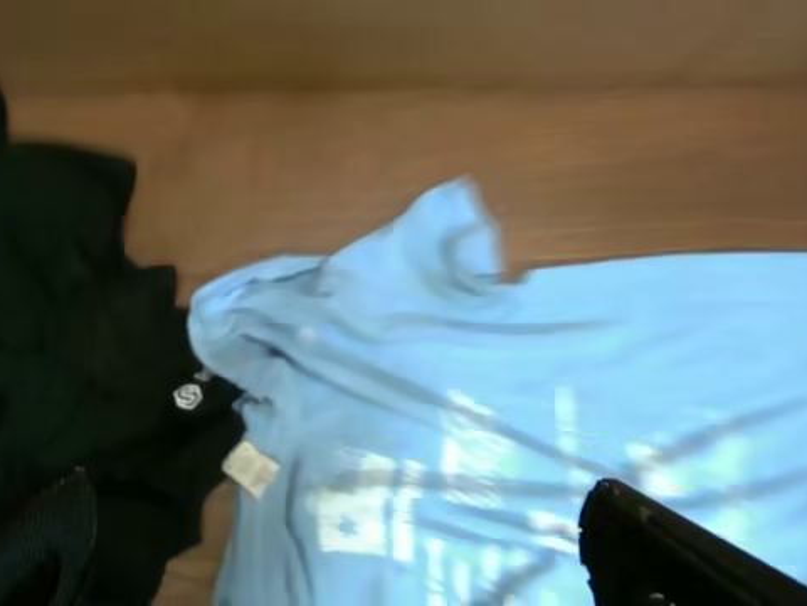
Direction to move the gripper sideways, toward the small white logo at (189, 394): left.
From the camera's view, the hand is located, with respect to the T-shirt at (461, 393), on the left.
